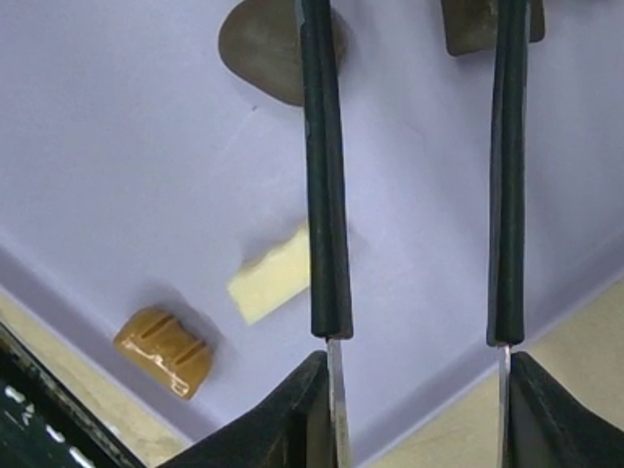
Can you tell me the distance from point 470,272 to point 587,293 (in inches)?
1.52

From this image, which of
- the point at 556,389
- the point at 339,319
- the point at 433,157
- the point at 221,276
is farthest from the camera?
the point at 221,276

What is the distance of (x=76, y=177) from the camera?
24.2 cm

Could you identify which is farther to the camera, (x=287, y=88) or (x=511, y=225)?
(x=287, y=88)

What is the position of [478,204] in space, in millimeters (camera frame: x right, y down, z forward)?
(53, -9, 221)

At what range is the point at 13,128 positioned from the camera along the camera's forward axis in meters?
0.240

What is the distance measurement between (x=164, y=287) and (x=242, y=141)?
0.059 metres

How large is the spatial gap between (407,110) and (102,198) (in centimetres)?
10.3

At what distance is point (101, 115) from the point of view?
0.233m

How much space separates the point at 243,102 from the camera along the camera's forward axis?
22.4 centimetres

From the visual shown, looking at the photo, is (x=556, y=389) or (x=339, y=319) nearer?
(x=556, y=389)

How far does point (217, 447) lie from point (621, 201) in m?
0.166

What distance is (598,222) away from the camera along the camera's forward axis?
0.707 ft

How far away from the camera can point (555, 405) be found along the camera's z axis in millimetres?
102

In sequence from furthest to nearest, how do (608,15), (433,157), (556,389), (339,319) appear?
(433,157) > (608,15) > (339,319) > (556,389)

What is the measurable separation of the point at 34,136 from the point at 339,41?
10.2 centimetres

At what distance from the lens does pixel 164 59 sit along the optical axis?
0.224 metres

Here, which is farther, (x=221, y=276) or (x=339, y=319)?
(x=221, y=276)

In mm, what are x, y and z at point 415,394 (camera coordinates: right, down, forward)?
(37, 57, 247)

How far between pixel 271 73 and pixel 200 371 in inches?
4.10

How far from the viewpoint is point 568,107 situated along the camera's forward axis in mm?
206

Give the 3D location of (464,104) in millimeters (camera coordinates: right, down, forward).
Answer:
(46, -39, 212)

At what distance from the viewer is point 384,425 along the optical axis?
0.252 metres
